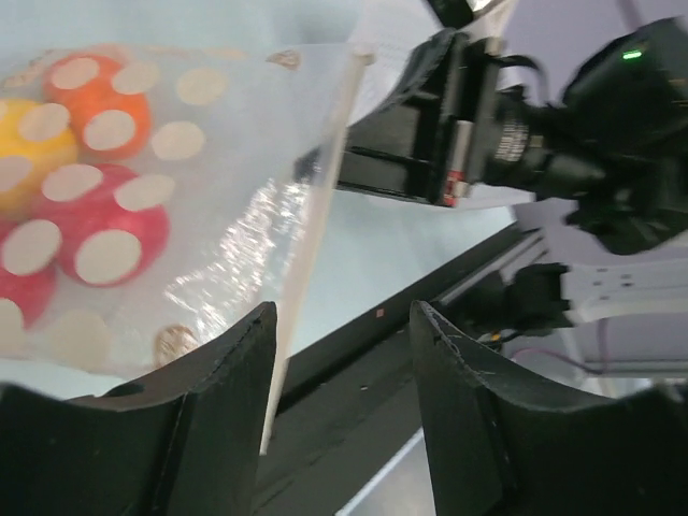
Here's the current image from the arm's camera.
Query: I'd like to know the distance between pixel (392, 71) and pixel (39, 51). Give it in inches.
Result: 16.9
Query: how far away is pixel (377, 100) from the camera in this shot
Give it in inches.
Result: 18.2
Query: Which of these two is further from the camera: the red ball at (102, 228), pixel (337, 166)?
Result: pixel (337, 166)
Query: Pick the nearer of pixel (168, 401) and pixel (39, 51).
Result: pixel (168, 401)
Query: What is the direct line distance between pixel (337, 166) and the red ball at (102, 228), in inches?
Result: 5.0
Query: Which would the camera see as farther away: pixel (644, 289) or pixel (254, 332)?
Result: pixel (644, 289)
